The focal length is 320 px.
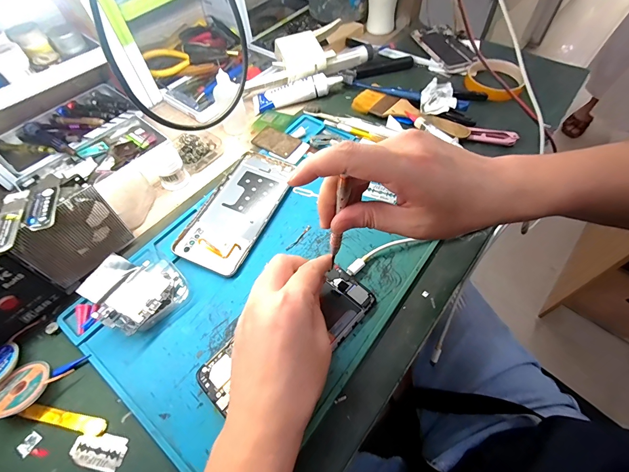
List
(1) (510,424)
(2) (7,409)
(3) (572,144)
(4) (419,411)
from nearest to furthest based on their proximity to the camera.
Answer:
(2) (7,409), (1) (510,424), (4) (419,411), (3) (572,144)

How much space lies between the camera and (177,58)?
507 mm

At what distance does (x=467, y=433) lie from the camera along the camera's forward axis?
17.65 inches

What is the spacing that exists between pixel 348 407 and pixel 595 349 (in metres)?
1.084

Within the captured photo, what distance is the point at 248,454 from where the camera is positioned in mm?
179

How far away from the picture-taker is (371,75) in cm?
50.8

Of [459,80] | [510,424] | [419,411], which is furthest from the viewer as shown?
[419,411]

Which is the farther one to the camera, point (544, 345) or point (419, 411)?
point (544, 345)

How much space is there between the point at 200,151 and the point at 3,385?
30.2 centimetres

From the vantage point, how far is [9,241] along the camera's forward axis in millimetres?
247

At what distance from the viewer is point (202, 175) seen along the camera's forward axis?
1.350ft

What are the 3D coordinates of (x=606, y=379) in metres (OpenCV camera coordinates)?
(0.819, 0.401, 0.900)

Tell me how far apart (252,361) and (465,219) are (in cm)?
16.9

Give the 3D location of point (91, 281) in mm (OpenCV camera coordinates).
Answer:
(-204, 41, 295)

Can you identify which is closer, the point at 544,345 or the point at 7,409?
the point at 7,409

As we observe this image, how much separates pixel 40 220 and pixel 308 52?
397 millimetres

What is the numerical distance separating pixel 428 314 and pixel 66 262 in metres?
0.344

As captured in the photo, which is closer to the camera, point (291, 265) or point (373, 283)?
point (291, 265)

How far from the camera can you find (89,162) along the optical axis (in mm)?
424

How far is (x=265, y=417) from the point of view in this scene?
0.614ft

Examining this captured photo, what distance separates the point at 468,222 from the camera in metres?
0.215

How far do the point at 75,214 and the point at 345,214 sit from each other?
0.260 meters

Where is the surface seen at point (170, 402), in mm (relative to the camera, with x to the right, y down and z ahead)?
(-117, 135, 262)
